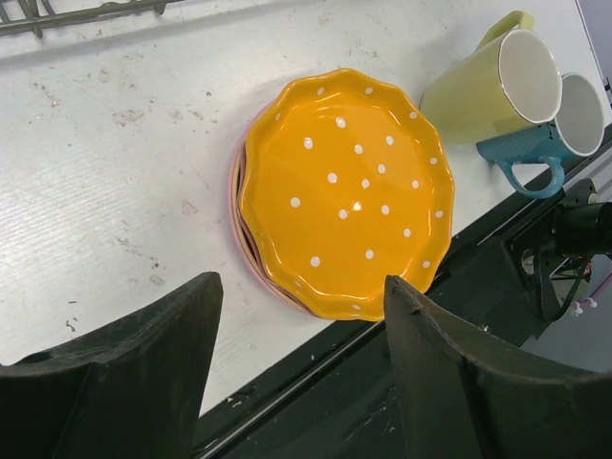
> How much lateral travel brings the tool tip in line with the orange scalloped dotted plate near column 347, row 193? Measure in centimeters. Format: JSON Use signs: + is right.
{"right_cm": 2.8}
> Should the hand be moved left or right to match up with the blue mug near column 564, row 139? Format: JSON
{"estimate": "right"}
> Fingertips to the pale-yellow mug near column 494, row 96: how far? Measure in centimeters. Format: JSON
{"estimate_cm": 27.7}
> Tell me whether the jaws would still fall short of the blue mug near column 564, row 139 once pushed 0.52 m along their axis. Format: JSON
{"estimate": false}
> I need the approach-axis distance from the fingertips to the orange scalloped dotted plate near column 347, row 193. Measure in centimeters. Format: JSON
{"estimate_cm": 15.5}
